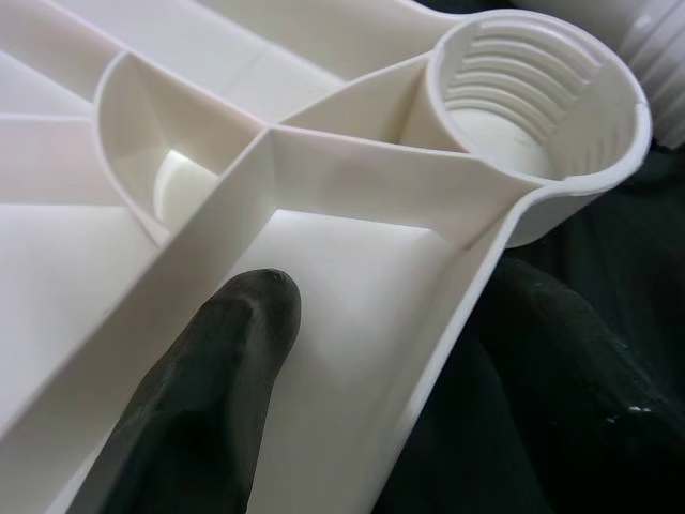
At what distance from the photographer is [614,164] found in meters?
0.091

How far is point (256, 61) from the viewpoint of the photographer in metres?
0.143

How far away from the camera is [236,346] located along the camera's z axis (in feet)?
0.209

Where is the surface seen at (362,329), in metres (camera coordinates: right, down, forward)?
(0.004, 0.018, 0.110)

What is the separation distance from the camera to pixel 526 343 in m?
0.073

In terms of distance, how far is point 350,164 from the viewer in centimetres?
10.4

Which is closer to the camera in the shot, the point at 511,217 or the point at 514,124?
the point at 511,217

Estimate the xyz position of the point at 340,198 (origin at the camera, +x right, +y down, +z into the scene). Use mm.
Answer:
(-2, -16, 117)

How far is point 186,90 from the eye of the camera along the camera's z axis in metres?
0.117

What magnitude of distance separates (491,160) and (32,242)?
4.70 inches

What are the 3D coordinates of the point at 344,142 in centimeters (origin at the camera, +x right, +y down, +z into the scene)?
(-0.1, -2.6, 10.0)

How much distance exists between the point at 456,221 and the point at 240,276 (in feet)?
0.182

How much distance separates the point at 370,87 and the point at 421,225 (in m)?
0.039

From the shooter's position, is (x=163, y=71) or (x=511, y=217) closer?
(x=511, y=217)

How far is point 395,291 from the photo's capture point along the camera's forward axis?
113 millimetres

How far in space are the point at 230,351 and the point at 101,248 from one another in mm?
75

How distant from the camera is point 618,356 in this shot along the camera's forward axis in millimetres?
59

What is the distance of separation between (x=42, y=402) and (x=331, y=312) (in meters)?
0.064

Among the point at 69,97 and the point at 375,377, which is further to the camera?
the point at 69,97

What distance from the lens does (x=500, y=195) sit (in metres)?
0.094
